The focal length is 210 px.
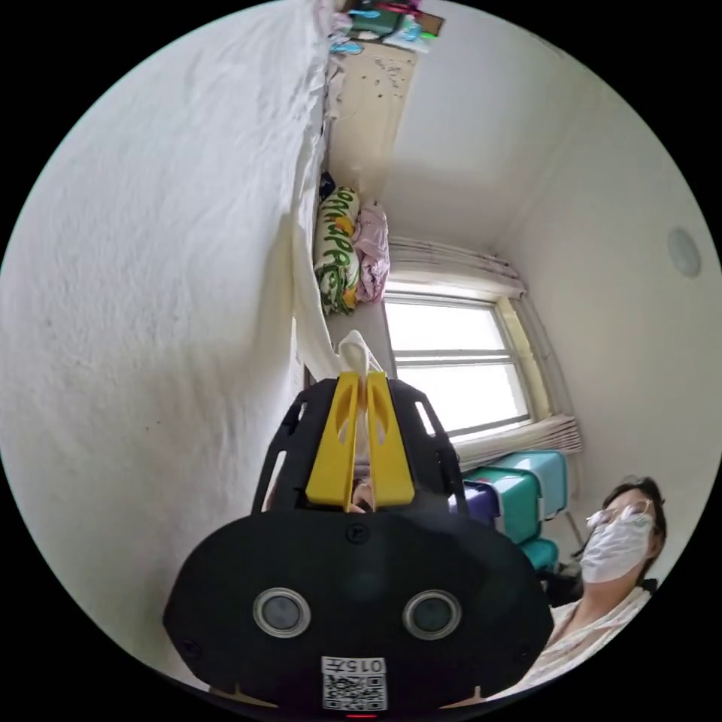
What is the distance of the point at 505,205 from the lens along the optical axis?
1.832m

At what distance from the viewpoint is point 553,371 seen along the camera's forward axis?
6.017 ft

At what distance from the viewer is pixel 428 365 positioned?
2040 millimetres

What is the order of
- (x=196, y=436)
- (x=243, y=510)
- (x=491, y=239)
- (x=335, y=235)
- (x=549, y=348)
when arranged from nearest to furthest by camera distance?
1. (x=196, y=436)
2. (x=243, y=510)
3. (x=335, y=235)
4. (x=549, y=348)
5. (x=491, y=239)

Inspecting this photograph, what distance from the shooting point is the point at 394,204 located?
6.650ft

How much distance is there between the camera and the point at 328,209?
1.350 m

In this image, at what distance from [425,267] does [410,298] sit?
390 millimetres

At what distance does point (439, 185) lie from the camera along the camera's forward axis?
5.814 ft

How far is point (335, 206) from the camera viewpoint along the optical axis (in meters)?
1.375

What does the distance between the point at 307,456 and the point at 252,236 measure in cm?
15.4

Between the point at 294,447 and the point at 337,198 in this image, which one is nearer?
the point at 294,447

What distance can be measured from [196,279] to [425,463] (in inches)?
4.75

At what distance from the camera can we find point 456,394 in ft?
6.569

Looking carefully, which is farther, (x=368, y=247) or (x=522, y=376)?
(x=522, y=376)

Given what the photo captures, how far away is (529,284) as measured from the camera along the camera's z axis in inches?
82.28

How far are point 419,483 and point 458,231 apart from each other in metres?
3.186

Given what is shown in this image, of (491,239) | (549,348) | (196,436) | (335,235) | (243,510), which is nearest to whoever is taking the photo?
(196,436)

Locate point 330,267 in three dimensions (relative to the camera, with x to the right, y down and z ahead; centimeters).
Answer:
(-22.4, -65.8, 128.0)

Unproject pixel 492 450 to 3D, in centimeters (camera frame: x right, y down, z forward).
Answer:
(99.8, 64.2, 139.6)

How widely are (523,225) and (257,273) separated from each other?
3273 mm

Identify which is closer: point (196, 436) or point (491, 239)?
point (196, 436)

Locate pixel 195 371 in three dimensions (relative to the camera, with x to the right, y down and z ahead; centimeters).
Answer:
(-7.5, 0.2, 7.6)

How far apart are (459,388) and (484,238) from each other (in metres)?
2.204
